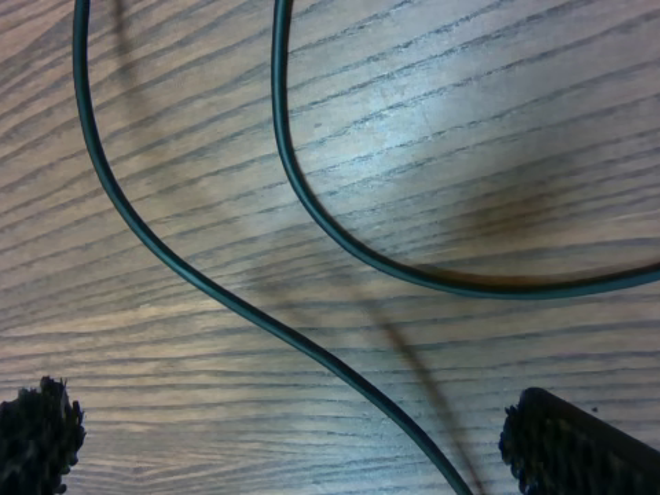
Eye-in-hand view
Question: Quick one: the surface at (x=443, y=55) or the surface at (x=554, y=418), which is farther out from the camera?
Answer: surface at (x=443, y=55)

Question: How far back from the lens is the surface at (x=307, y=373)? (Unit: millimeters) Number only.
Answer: 169

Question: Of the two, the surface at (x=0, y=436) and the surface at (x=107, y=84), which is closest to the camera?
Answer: surface at (x=0, y=436)

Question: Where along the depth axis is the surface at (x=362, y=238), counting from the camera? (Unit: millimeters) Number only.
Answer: 155

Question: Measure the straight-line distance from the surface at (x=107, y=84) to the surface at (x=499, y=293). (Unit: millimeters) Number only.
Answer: 161

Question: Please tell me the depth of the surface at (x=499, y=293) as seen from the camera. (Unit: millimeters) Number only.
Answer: 147

